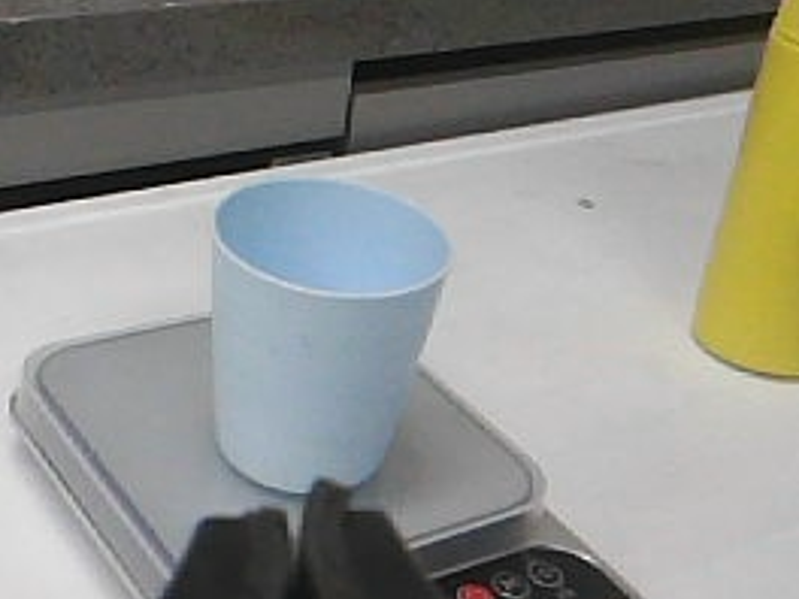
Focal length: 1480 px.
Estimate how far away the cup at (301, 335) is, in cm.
44.7
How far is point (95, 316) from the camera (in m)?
0.62
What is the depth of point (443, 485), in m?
0.49
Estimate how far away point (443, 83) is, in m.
0.82
